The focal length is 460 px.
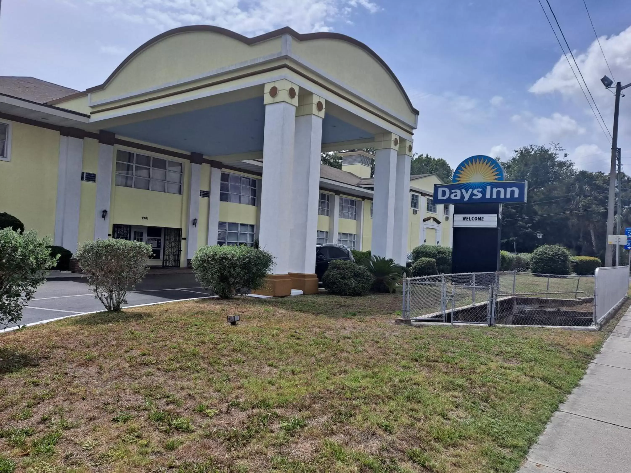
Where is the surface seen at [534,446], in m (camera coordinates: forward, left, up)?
(4.38, -2.08, -1.99)

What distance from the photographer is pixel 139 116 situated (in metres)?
17.4

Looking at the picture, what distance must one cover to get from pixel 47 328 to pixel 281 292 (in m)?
6.59

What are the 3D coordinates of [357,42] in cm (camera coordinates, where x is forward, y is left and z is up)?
(1622, -149, 683)

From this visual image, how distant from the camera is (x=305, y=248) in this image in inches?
550

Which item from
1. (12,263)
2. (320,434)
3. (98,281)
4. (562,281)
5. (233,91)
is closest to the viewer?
(320,434)

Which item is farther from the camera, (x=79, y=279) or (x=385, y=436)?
(x=79, y=279)

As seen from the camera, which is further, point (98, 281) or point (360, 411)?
point (98, 281)

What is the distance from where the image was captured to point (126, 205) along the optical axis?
70.5 ft

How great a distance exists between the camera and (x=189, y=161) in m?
24.4

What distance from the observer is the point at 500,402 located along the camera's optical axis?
209 inches

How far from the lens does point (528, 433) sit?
458cm

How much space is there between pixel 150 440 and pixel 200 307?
5758 millimetres

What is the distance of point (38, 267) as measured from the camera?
235 inches

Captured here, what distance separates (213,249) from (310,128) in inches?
209

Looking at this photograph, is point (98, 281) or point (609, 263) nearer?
point (98, 281)

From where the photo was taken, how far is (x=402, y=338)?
8.27m

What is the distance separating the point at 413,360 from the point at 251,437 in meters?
3.43

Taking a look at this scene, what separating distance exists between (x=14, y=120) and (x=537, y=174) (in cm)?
7655

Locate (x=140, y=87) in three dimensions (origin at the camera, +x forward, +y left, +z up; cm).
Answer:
(1688, 641, 546)

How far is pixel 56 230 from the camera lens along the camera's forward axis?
61.2ft

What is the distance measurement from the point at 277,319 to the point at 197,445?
5.18m

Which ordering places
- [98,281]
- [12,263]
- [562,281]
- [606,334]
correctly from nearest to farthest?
[12,263], [98,281], [606,334], [562,281]
